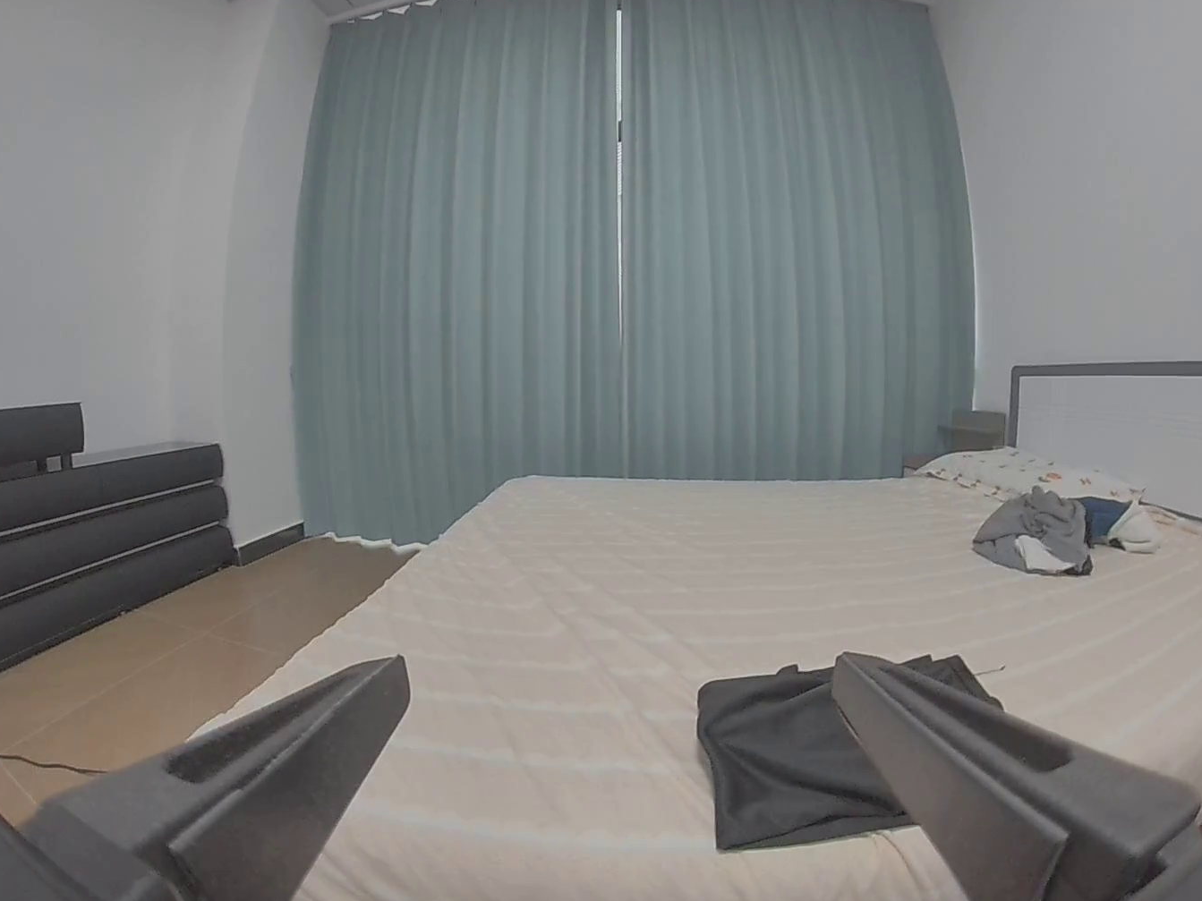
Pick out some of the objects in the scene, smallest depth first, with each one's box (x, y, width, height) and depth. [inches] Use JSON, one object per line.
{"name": "folded black cloth", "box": [696, 656, 305, 196], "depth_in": 12.5}
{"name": "gray nightstand", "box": [904, 410, 102, 62], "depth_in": 71.1}

